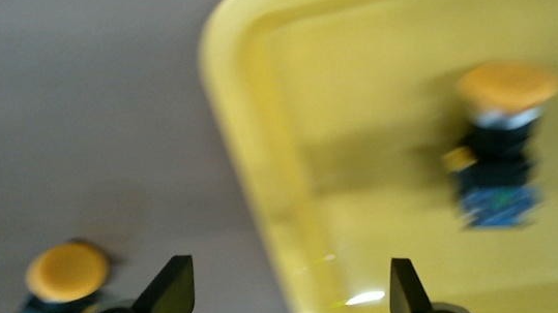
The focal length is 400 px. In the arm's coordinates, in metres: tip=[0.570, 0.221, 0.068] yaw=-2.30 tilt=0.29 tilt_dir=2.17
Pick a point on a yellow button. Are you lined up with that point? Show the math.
Yellow button: pixel (67, 273)
Going straight down, the gripper lands at: (311, 182)
Offset right in the image ≈ -0.152 m
Offset up in the image ≈ -0.061 m
Image right, in the arm's axes = (cos(yaw), sin(yaw)) = (cos(-2.30), sin(-2.30)) = (-0.666, -0.746)
Image up, in the arm's axes = (-sin(yaw), cos(yaw)) = (0.746, -0.666)
Move = offset right × image right + offset up × image up = -0.152 × (-0.666, -0.746) + (-0.061) × (0.746, -0.666) = (0.056, 0.154) m
Goal = tip + move = (0.570, 0.221) + (0.056, 0.154) = (0.626, 0.375) m
Distance to move = √(0.056² + 0.154²) = 0.164 m
Lined up (within 0.02 m)? 0.164 ≥ 0.02, so no
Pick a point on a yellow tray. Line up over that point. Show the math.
Yellow tray: pixel (334, 58)
Going straight down, the gripper lands at: (311, 182)
Offset right in the image ≈ 0.013 m
Offset up in the image ≈ 0.072 m
Image right, in the arm's axes = (cos(yaw), sin(yaw)) = (cos(-2.30), sin(-2.30)) = (-0.666, -0.746)
Image up, in the arm's axes = (-sin(yaw), cos(yaw)) = (0.746, -0.666)
Move = offset right × image right + offset up × image up = 0.013 × (-0.666, -0.746) + 0.072 × (0.746, -0.666) = (0.045, -0.058) m
Goal = tip + move = (0.570, 0.221) + (0.045, -0.058) = (0.615, 0.163) m
Distance to move = √(0.045² + (-0.058)²) = 0.073 m
Already lined up (within 0.02 m)? 0.073 ≥ 0.02, so no
